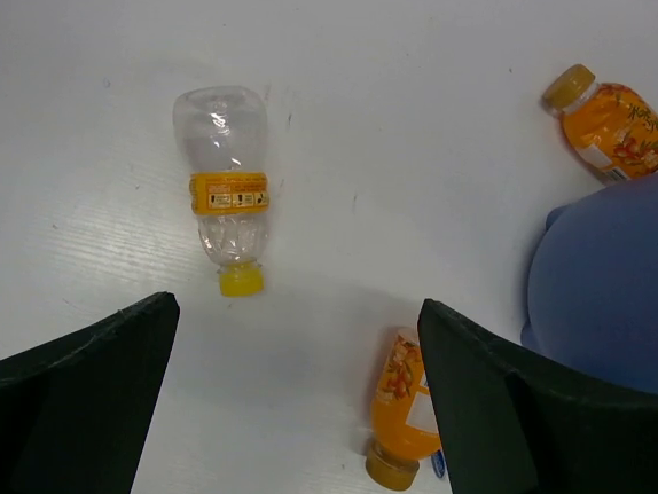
From where the camera is, is the point at (540,397) the more distant one compared to the point at (138,85)?
no
Which one is more in the foreground, the point at (169,55) or the point at (569,421)?
the point at (569,421)
Tell me the distance between the camera and the point at (397,235).
0.392 metres
